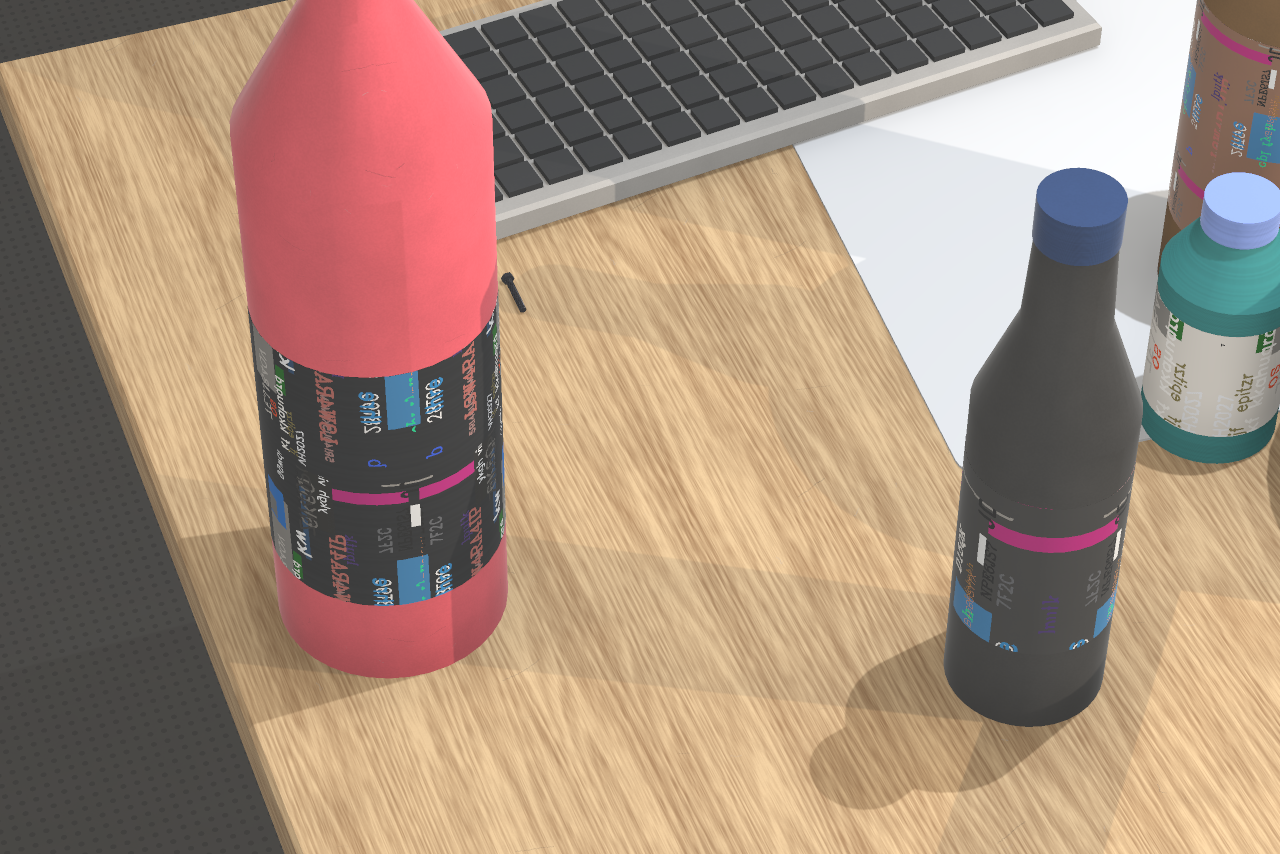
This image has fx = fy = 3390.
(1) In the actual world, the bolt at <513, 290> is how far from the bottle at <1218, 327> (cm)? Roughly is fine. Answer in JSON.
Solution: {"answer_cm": 30}
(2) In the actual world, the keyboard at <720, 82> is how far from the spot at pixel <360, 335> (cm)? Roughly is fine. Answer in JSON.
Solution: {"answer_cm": 39}
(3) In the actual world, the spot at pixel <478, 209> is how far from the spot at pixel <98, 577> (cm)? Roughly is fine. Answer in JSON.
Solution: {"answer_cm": 118}
